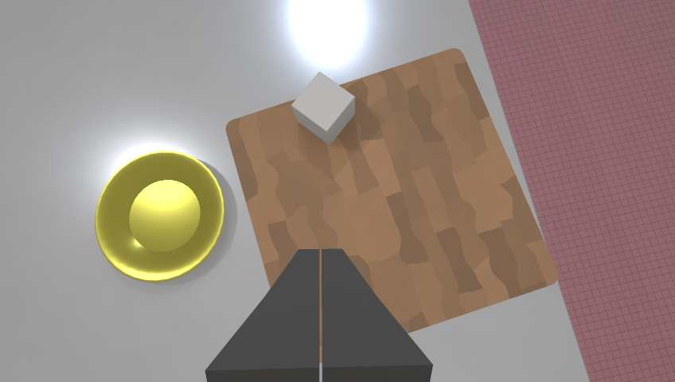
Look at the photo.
closer to fingertips, the block @ [324, 107] vs the plate @ [159, 216] ... block
lateral and vertical TCP move to the surface at [533, 360] (millimeters) ... 227 to the right and 255 down
alignment offset from the gripper axis to the surface at [78, 289] (millimeters) ... 291 to the left and 207 down
the surface at [231, 132] horizontal side vs hand ... left
gripper approach offset of the surface at [78, 289] (millimeters) ... 242
